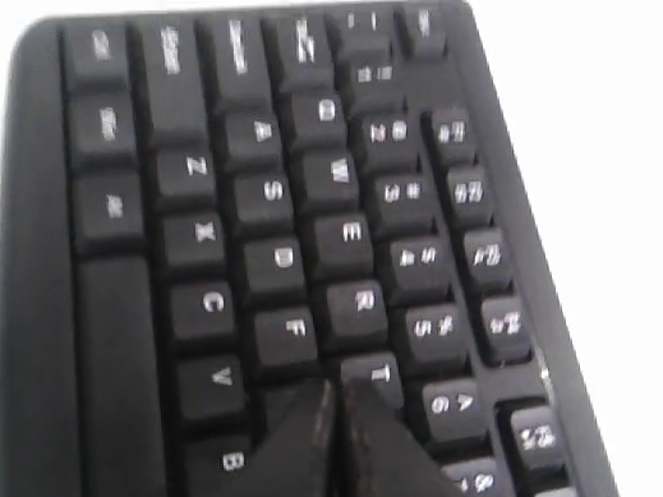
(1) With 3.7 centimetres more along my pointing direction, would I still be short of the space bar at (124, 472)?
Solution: nope
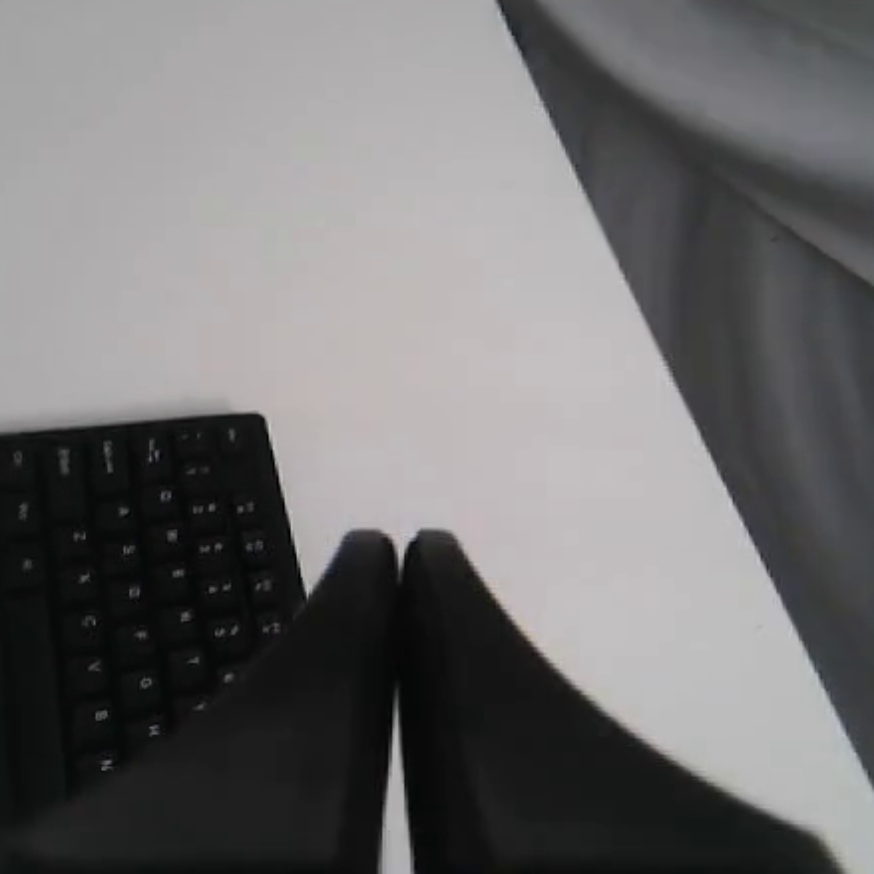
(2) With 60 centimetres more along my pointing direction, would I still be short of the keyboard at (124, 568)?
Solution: nope
